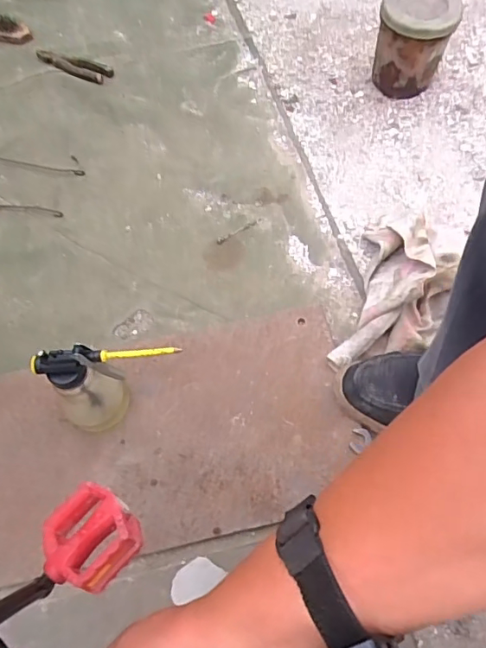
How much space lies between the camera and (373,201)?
2.688ft

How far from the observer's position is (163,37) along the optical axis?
1007mm

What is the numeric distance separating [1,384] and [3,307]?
0.127 m

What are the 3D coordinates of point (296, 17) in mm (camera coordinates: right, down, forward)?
(107, -616, 1036)

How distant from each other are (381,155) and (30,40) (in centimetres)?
69.6

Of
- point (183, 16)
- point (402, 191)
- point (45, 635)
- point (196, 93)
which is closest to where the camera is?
point (45, 635)

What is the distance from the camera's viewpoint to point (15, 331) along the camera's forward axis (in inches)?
28.14

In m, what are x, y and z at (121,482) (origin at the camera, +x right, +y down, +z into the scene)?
(-0.144, 0.188, 0.609)

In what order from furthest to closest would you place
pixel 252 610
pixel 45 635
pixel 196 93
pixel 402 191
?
pixel 196 93
pixel 402 191
pixel 45 635
pixel 252 610

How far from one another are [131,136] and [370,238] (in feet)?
1.479

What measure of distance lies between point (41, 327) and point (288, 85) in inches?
24.52

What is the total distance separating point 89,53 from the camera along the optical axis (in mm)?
976

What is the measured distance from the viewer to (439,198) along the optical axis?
2.646ft

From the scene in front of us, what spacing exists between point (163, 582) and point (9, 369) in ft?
1.101

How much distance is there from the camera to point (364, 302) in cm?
71.7

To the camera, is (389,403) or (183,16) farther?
(183,16)

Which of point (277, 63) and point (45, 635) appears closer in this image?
point (45, 635)

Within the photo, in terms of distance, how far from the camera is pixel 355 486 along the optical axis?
25.4 cm

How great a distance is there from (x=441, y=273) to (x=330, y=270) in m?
0.150

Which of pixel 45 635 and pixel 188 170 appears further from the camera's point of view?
pixel 188 170

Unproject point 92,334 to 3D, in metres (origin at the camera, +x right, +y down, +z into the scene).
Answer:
(-0.208, 0.015, 0.712)

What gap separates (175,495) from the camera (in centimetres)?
60.0

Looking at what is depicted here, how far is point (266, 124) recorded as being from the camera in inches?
35.71
